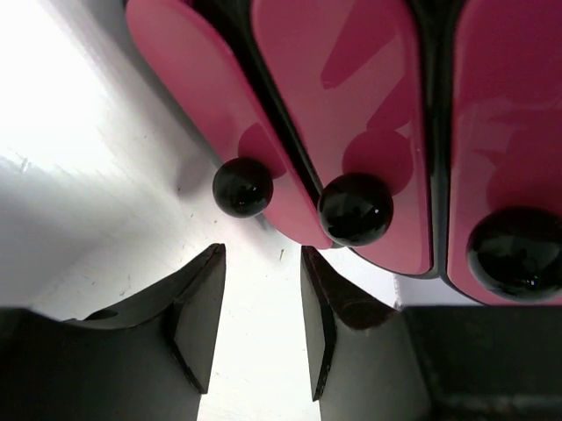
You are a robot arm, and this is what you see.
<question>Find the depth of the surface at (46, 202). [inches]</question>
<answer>5.3</answer>
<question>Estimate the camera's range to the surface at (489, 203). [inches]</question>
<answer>4.6</answer>
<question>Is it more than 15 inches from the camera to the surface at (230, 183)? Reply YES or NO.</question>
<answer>NO</answer>
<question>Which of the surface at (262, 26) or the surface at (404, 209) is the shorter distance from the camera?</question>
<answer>surface at (262, 26)</answer>
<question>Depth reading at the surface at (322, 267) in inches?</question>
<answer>4.4</answer>
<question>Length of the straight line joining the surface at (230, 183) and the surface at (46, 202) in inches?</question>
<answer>3.0</answer>
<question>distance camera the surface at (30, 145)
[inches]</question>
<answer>5.0</answer>
